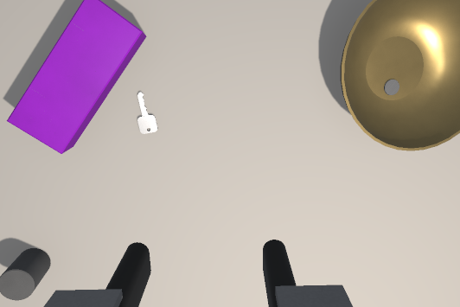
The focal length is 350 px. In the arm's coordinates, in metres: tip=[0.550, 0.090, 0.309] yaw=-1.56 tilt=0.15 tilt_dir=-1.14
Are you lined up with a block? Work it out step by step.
Block: at (77, 75)
Spot straight below the gripper: (188, 135)
Offset right in the image ≈ -0.102 m
Offset up in the image ≈ 0.067 m
Image right, in the arm's axes = (cos(yaw), sin(yaw)) = (cos(-1.56), sin(-1.56)) = (0.011, -1.000)
Image up, in the arm's axes = (-sin(yaw), cos(yaw)) = (1.000, 0.011)
Move = offset right × image right + offset up × image up = -0.102 × (0.011, -1.000) + 0.067 × (1.000, 0.011) = (0.066, 0.103) m
New position = tip + move = (0.550, 0.090) + (0.066, 0.103) = (0.616, 0.193) m
Length of the move = √(0.066² + 0.103²) = 0.122 m
Lined up (within 0.02 m)? 0.122 ≥ 0.02, so no
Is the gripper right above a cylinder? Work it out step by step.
Cylinder: at (24, 274)
Spot straight below the gripper: (188, 135)
Offset right in the image ≈ -0.174 m
Offset up in the image ≈ -0.129 m
Image right, in the arm's axes = (cos(yaw), sin(yaw)) = (cos(-1.56), sin(-1.56)) = (0.011, -1.000)
Image up, in the arm's axes = (-sin(yaw), cos(yaw)) = (1.000, 0.011)
Move = offset right × image right + offset up × image up = -0.174 × (0.011, -1.000) + (-0.129) × (1.000, 0.011) = (-0.131, 0.173) m
New position = tip + move = (0.550, 0.090) + (-0.131, 0.173) = (0.419, 0.263) m
Length of the move = √((-0.131)² + 0.173²) = 0.217 m
Lined up (within 0.02 m)? 0.217 ≥ 0.02, so no
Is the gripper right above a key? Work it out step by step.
Key: at (145, 118)
Spot straight below the gripper: (188, 135)
Offset right in the image ≈ -0.046 m
Offset up in the image ≈ 0.021 m
Image right, in the arm's axes = (cos(yaw), sin(yaw)) = (cos(-1.56), sin(-1.56)) = (0.011, -1.000)
Image up, in the arm's axes = (-sin(yaw), cos(yaw)) = (1.000, 0.011)
Move = offset right × image right + offset up × image up = -0.046 × (0.011, -1.000) + 0.021 × (1.000, 0.011) = (0.020, 0.046) m
New position = tip + move = (0.550, 0.090) + (0.020, 0.046) = (0.570, 0.136) m
Length of the move = √(0.020² + 0.046²) = 0.050 m
Lined up (within 0.02 m)? 0.050 ≥ 0.02, so no
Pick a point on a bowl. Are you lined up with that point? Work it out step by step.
Bowl: at (424, 60)
Spot straight below the gripper: (188, 135)
Offset right in the image ≈ 0.282 m
Offset up in the image ≈ 0.078 m
Image right, in the arm's axes = (cos(yaw), sin(yaw)) = (cos(-1.56), sin(-1.56)) = (0.011, -1.000)
Image up, in the arm's axes = (-sin(yaw), cos(yaw)) = (1.000, 0.011)
Move = offset right × image right + offset up × image up = 0.282 × (0.011, -1.000) + 0.078 × (1.000, 0.011) = (0.081, -0.281) m
New position = tip + move = (0.550, 0.090) + (0.081, -0.281) = (0.631, -0.191) m
Length of the move = √(0.081² + (-0.281)²) = 0.292 m
Lined up (within 0.02 m)? 0.292 ≥ 0.02, so no
